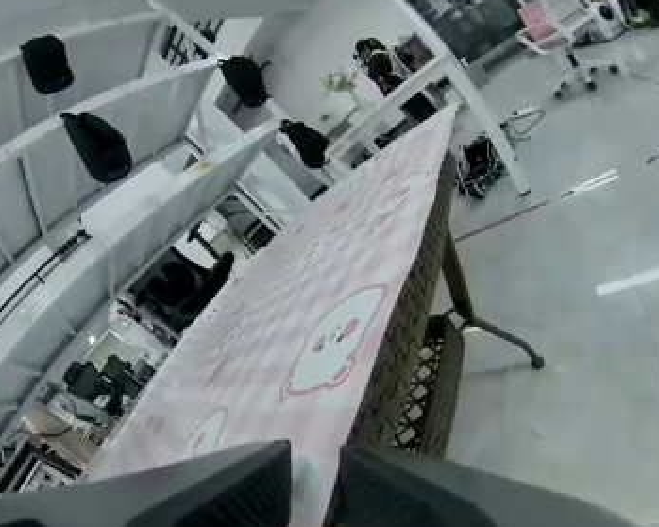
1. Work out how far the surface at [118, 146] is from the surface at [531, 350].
It's about 48.4 inches.
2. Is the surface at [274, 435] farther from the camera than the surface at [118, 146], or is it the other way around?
My answer is the surface at [118, 146].
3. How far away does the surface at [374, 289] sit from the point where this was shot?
The depth is 6.5 inches.
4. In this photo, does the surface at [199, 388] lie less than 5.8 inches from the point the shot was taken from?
no
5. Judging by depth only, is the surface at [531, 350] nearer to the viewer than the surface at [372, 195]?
no
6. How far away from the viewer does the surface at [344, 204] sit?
It's roughly 19.4 inches from the lens.
